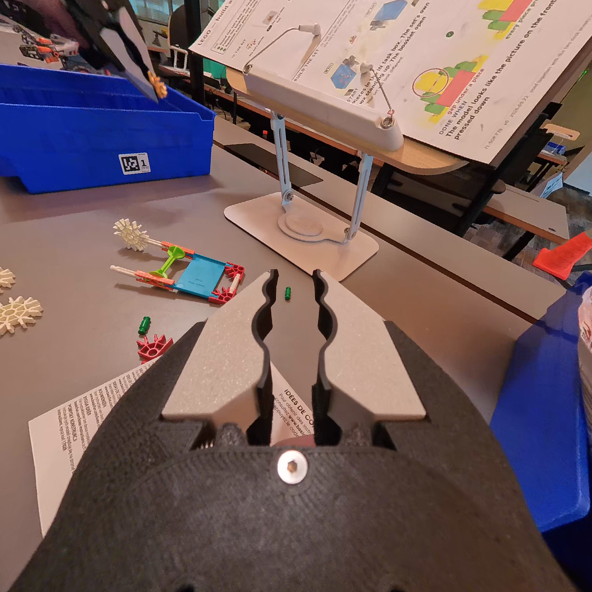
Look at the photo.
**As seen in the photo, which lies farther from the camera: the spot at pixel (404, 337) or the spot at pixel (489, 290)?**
My answer is the spot at pixel (489, 290).

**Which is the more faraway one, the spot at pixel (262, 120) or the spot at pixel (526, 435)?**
The spot at pixel (262, 120) is more distant.

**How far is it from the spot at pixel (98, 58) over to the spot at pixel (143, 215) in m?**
The distance is about 0.239 metres.

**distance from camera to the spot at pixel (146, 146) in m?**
Roughly 0.382 metres.

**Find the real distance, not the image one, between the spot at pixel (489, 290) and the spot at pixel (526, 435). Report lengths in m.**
The distance is about 0.288 metres.

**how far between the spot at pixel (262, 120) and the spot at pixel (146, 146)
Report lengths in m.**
2.229 metres

